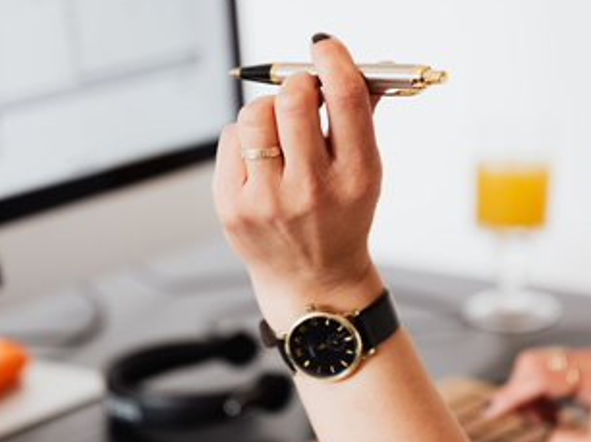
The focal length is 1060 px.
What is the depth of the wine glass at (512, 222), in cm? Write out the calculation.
Edges: (512, 162), (511, 332)
True size across the view ≈ 20.3 cm
Size in pixels = √((512 - 511)² + (332 - 162)²) = 170 px
Distance from the camera = focal length · true size / size in pixels = 1060 · 20.3 / 170 = 126.6 cm
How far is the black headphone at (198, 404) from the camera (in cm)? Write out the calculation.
Edges: (105, 408), (290, 380)
True size across the view ≈ 15.2 cm
Size in pixels = √((290 - 105)² + (408 - 380)²) = 187 px
Distance from the camera = focal length · true size / size in pixels = 1060 · 15.2 / 187 = 86.2 cm
